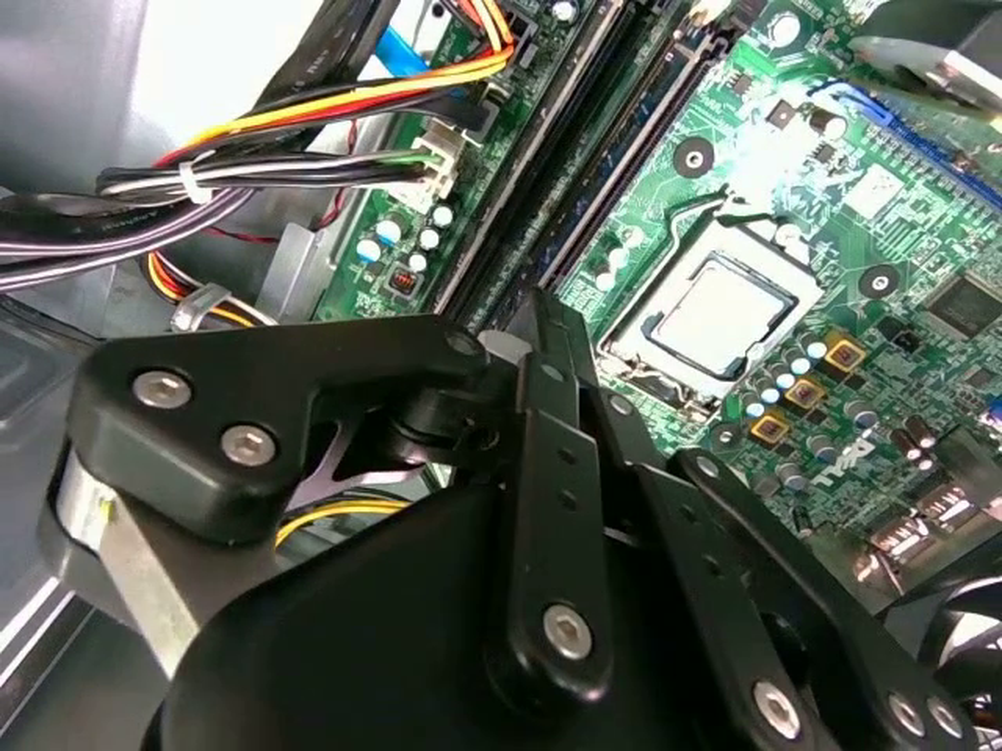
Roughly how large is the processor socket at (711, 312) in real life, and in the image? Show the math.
True size ~ 6.5 cm
Opposite edges: (644, 388), (773, 243)
Apparent size = sqrt((773 - 644)**2 + (388 - 243)**2) = 194 px
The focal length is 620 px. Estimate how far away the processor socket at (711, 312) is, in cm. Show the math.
Distance = focal length * true size / apparent size = 620 * 6.5 / 194 = 20.8 cm
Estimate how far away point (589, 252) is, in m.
0.203
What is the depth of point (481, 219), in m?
0.185
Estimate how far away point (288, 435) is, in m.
0.077
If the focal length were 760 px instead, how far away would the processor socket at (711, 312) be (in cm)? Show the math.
Distance = focal length * true size / apparent size = 760 * 6.5 / 194 = 25.5 cm
